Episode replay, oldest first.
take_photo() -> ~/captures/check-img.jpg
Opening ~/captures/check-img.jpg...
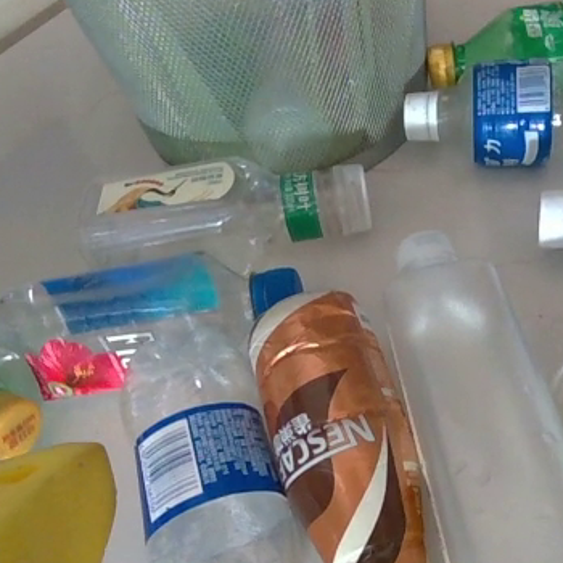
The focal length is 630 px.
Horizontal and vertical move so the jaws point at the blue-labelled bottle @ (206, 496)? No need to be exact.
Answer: Needs 3 in left and 5 in down to point at the blue-labelled bottle @ (206, 496).
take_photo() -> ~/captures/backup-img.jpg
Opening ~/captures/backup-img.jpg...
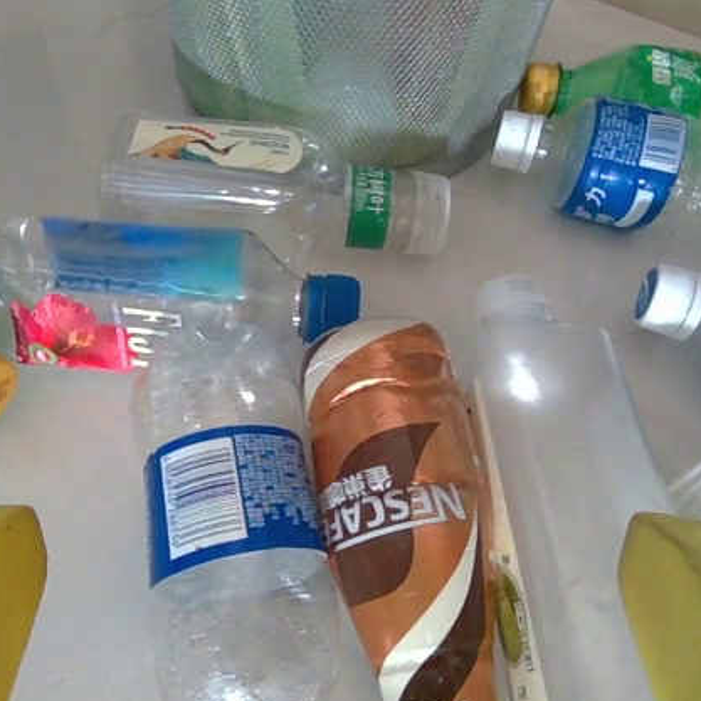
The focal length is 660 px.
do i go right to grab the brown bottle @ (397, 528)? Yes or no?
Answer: Yes.
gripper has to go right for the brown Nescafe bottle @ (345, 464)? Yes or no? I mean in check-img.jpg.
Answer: No.
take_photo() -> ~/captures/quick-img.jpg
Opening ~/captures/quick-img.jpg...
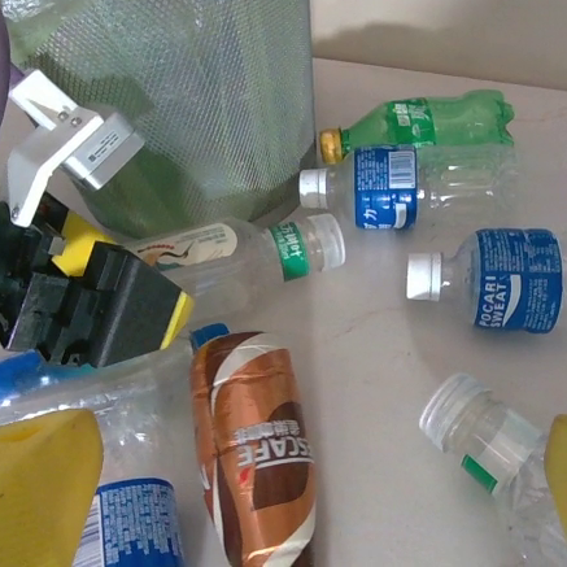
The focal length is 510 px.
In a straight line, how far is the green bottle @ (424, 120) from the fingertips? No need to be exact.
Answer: Close to 14 in.
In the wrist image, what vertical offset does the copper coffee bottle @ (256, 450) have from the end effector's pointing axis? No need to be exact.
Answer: Moving 5 in down aligns it.
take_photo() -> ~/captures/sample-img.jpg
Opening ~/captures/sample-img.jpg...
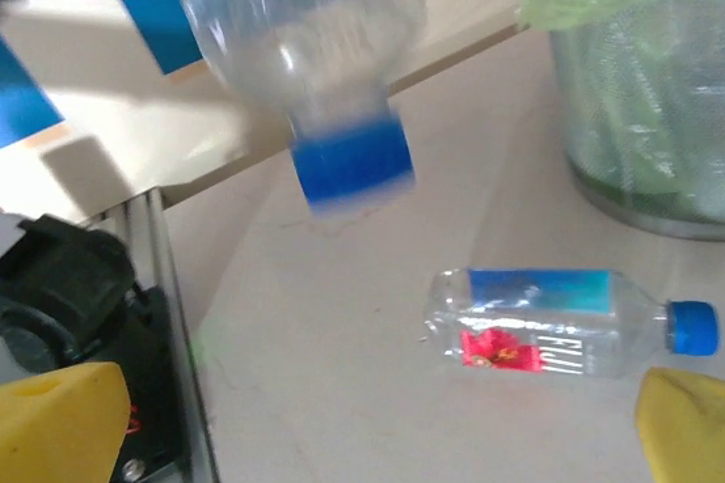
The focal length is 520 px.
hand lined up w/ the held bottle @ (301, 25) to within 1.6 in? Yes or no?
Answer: No.
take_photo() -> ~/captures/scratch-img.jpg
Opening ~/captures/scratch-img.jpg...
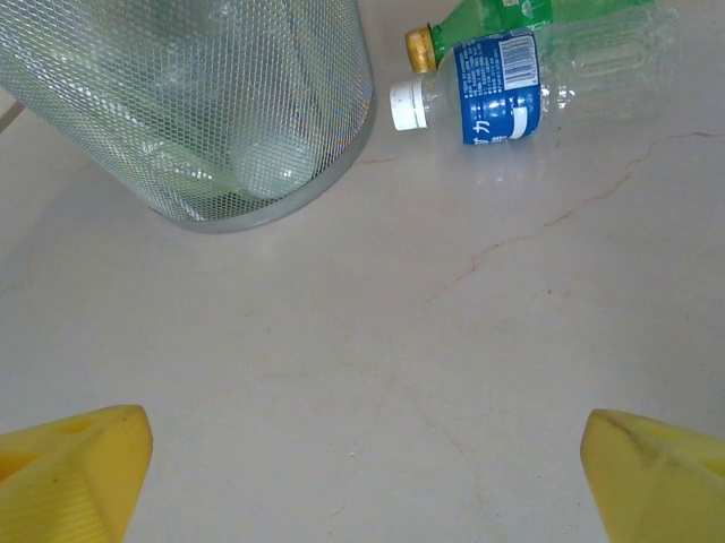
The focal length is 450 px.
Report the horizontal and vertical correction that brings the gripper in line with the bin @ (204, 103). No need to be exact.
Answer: Just 3 in left and 2 in up.
